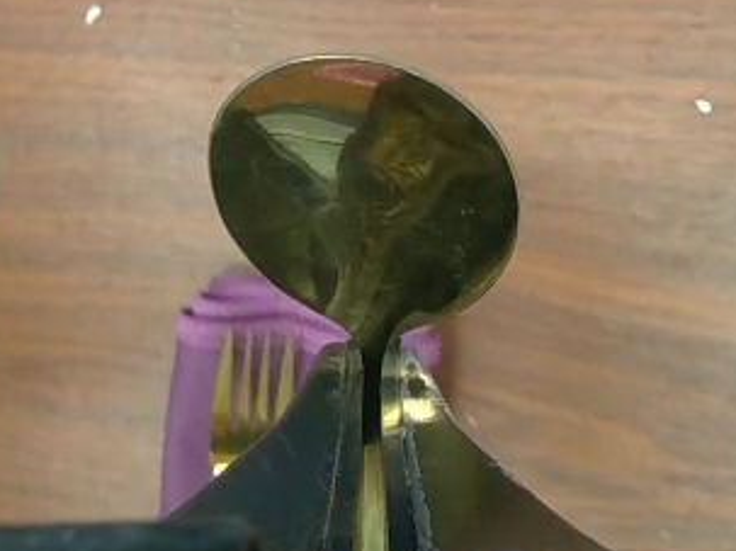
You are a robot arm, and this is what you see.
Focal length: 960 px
Input: Give me the range from the camera to the point at x=134, y=486. (Unit: metres) A rough figure will do. Tell me briefly.
Output: The point at x=134, y=486 lies at roughly 0.32 m from the camera.
Input: How much distance separates the camera from the point at x=508, y=74, in metres? A rough figure will do. Tell me briefly.
Output: The estimated depth of the point at x=508, y=74 from the camera is 0.28 m.
Input: Is the point at x=491, y=163 more than 0.047 m from where the picture was taken?
Output: Yep.
Input: Let me know the depth of the point at x=710, y=27. (Unit: metres) A rough figure will do. Tell me briefly.
Output: The point at x=710, y=27 lies at roughly 0.27 m from the camera.
Input: Find the distance between the point at x=134, y=486 and the point at x=710, y=27. (Unit: metres) A rough figure will do. Tell me briefly.
Output: The Euclidean distance from the point at x=134, y=486 to the point at x=710, y=27 measures 0.23 m.
